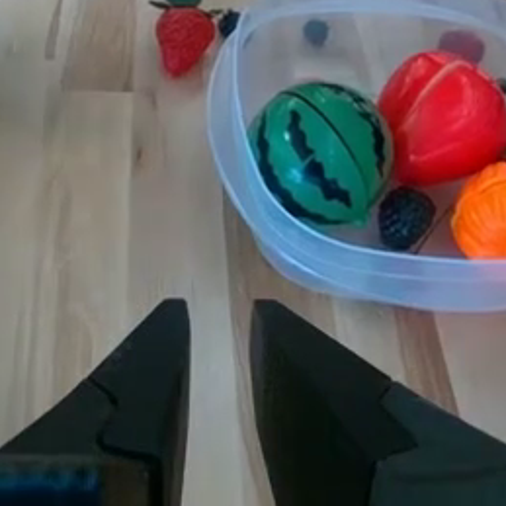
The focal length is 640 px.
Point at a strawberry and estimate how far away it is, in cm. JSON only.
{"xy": [188, 24], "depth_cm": 33.0}
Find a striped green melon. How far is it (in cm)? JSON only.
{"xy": [321, 145], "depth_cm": 23.8}
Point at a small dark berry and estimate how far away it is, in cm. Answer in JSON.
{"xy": [405, 213], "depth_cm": 26.6}
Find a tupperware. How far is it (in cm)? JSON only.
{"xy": [387, 18], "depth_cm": 34.1}
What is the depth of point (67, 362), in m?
0.25
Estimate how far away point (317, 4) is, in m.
0.31
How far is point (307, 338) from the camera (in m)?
0.09
